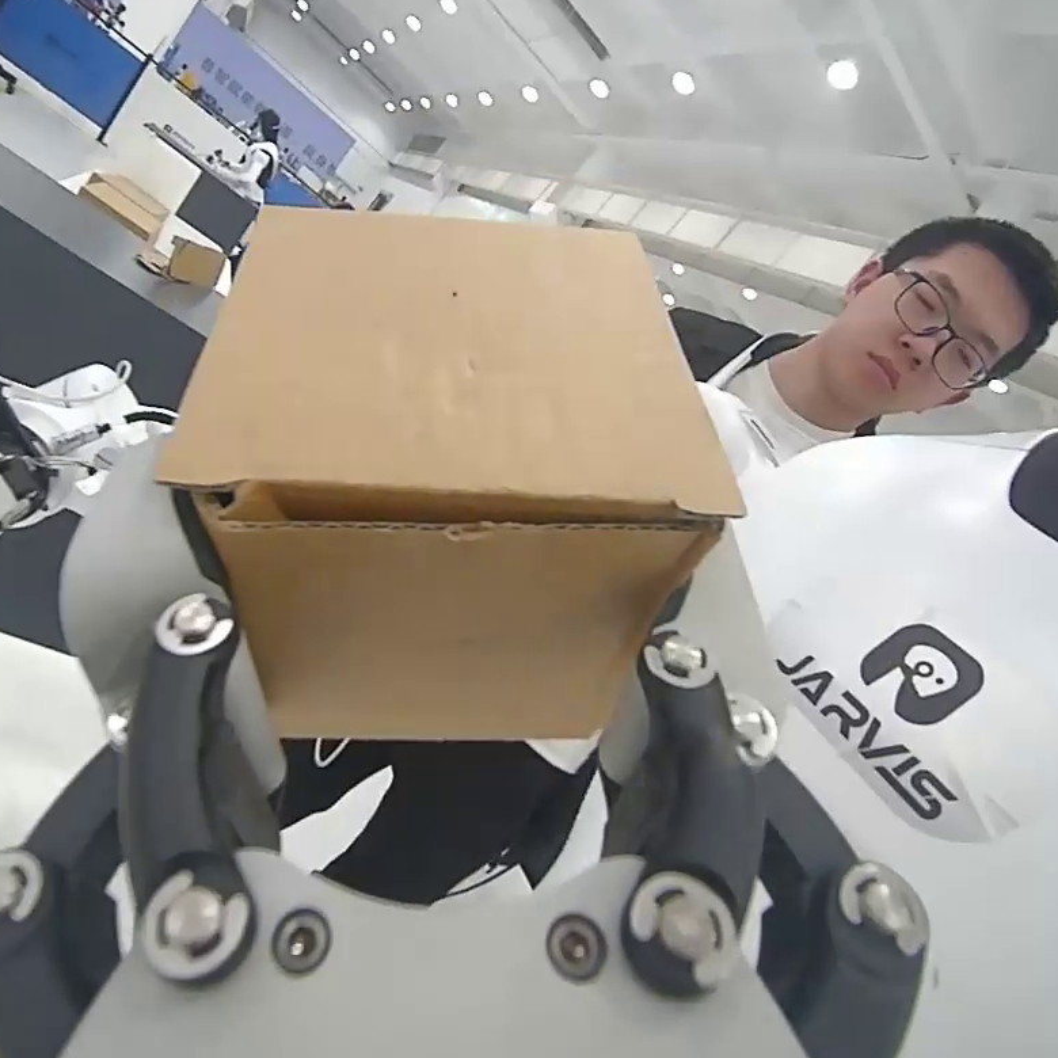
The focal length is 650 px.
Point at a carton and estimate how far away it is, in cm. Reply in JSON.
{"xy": [449, 455], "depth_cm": 9.3}
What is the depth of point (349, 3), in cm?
687.8
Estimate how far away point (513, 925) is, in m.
0.060
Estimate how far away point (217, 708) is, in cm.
8.3
